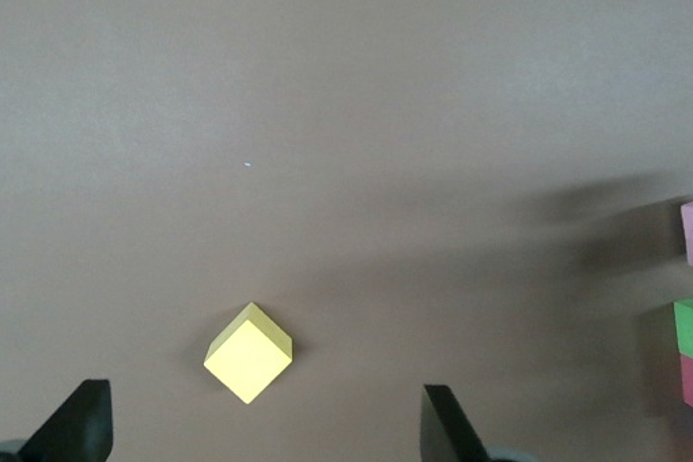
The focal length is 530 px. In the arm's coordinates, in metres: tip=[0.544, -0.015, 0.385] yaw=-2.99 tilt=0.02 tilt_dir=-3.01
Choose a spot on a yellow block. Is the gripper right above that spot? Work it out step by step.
Yellow block: pixel (252, 349)
Going straight down, the gripper lands at: (284, 238)
Error right in the image ≈ -0.033 m
Error up in the image ≈ -0.099 m
Image right, in the arm's axes = (cos(yaw), sin(yaw)) = (cos(-2.99), sin(-2.99)) = (-0.989, -0.151)
Image up, in the arm's axes = (-sin(yaw), cos(yaw)) = (0.151, -0.989)
Move = error right · image right + error up · image up = -0.033 · (-0.989, -0.151) + (-0.099) · (0.151, -0.989) = (0.018, 0.103) m
Goal = tip + move = (0.544, -0.015) + (0.018, 0.103) = (0.562, 0.088) m
Distance to move = √(0.018² + 0.103²) = 0.105 m
Lined up (within 0.02 m)? 0.105 ≥ 0.02, so no
